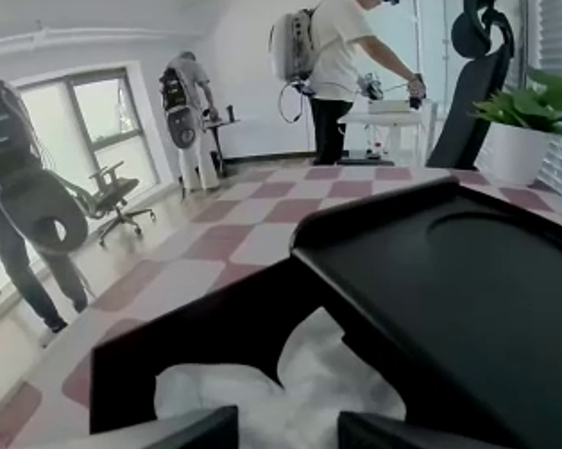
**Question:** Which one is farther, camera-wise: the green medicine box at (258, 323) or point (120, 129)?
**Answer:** There isn't a green medicine box in this view.

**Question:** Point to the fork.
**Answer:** I don't see the fork anywhere in the frame.

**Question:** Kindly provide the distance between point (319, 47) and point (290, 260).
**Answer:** 174.1 centimetres

